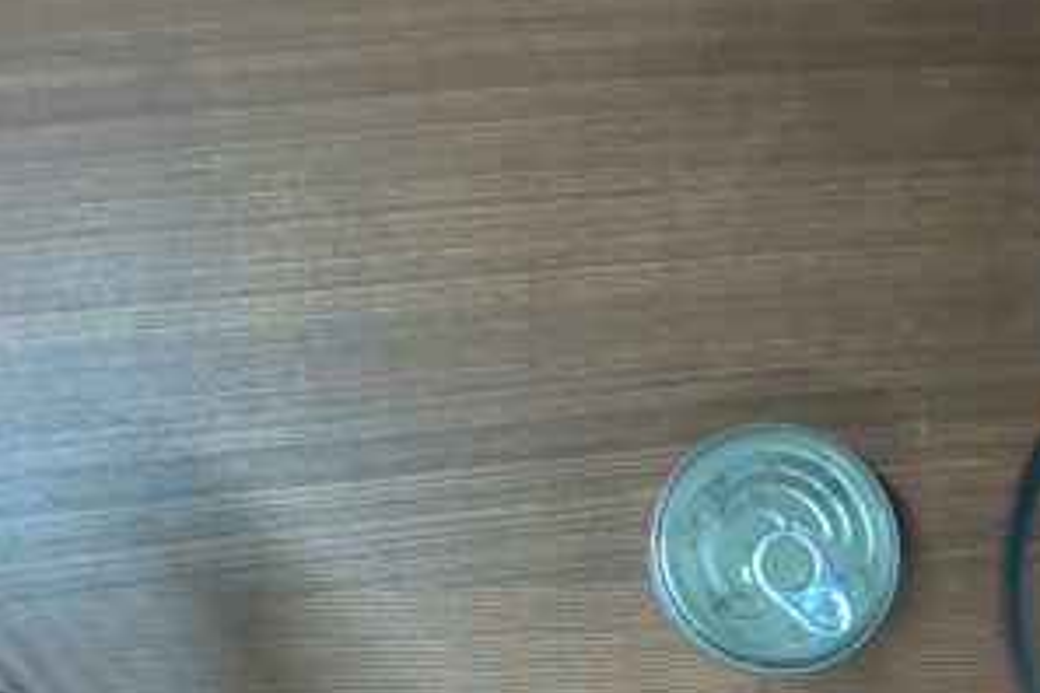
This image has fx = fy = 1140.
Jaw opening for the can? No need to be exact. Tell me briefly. About 7 cm across.
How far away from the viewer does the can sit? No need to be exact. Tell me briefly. Its depth is about 35 cm.
